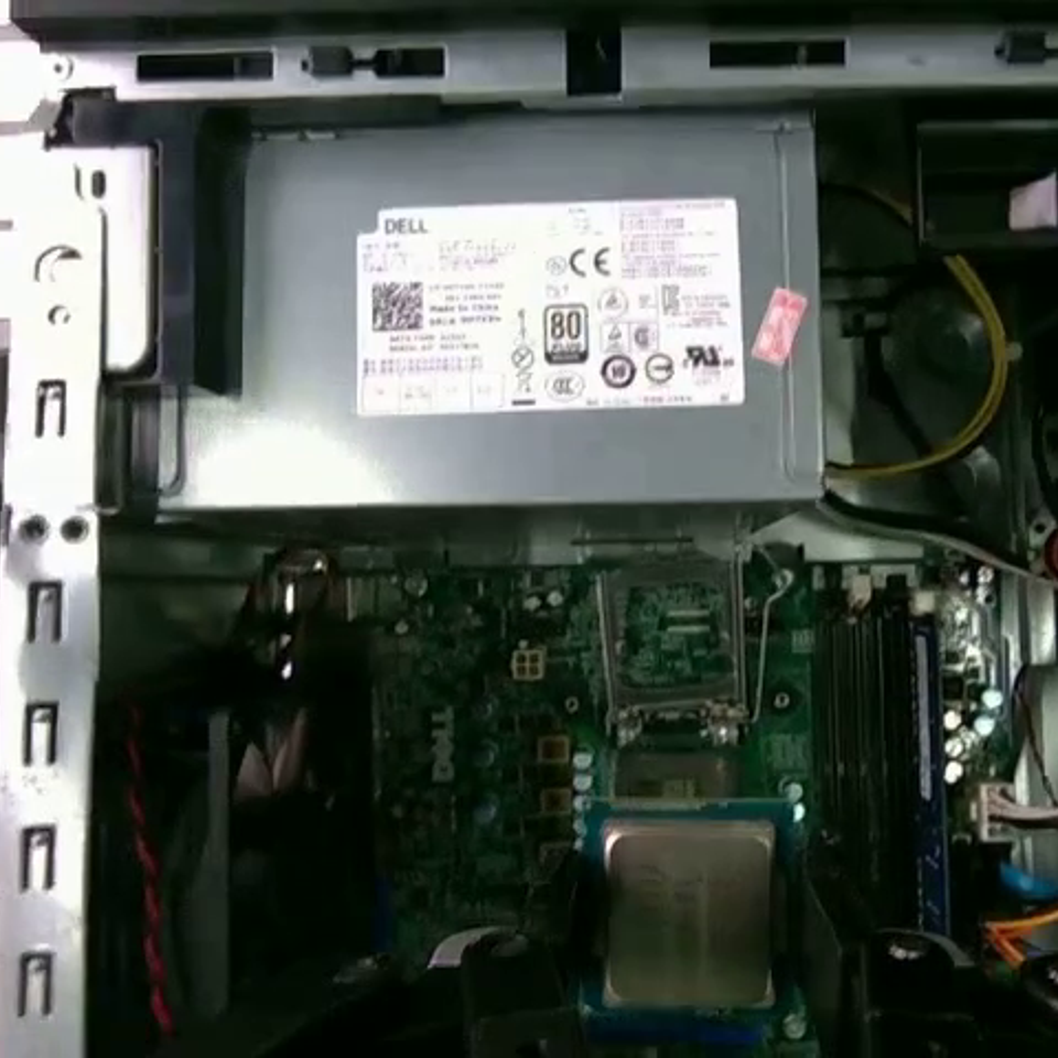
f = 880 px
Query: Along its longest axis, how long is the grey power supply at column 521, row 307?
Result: 11.5 centimeters.
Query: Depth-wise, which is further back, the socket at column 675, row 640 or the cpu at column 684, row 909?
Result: The socket.
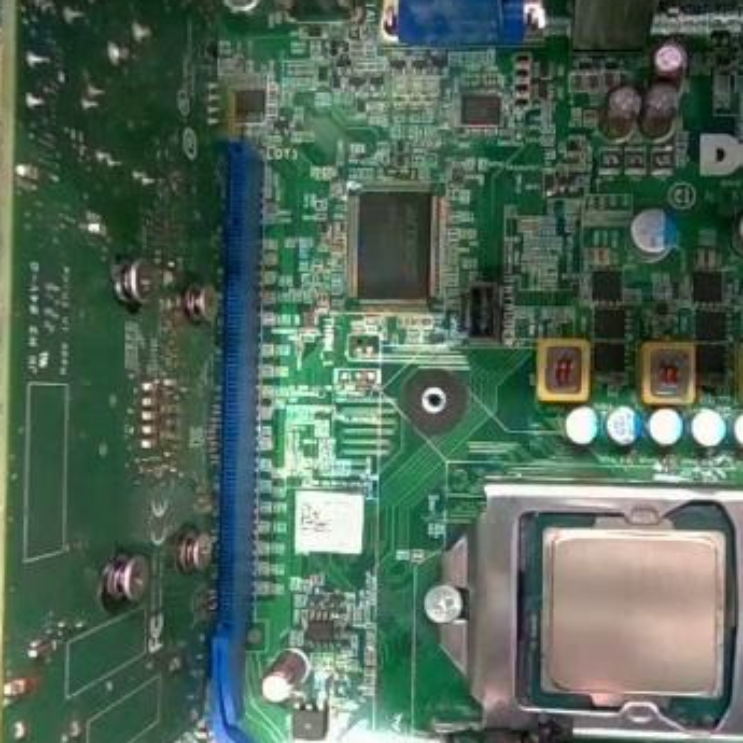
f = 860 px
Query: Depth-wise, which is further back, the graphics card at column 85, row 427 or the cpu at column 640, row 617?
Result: The cpu.
